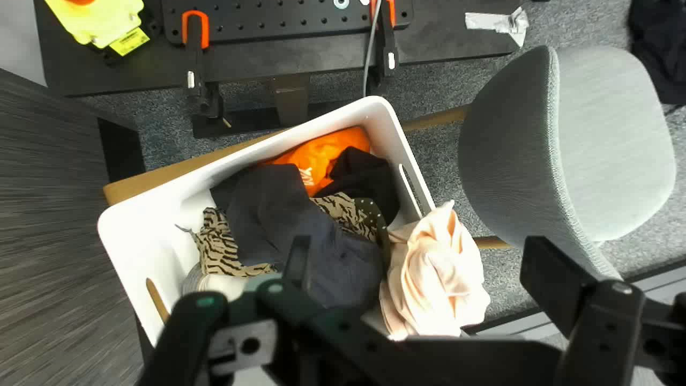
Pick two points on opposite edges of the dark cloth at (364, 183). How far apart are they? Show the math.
Real span ≈ 10.6 cm
Edges: (331, 171), (396, 195)
Span in the image = sqrt((396 - 331)^2 + (195 - 171)^2) = 69 px
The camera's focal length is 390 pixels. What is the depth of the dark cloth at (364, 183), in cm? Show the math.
Depth = focal length * real span / span in the image = 390 * 10.6 / 69 = 59.9 cm
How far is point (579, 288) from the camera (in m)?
0.124
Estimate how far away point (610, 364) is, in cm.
7.8
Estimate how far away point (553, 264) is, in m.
0.138
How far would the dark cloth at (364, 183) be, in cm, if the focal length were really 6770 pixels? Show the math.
Depth = focal length * real span / span in the image = 6770 * 10.6 / 69 = 1040.0 cm
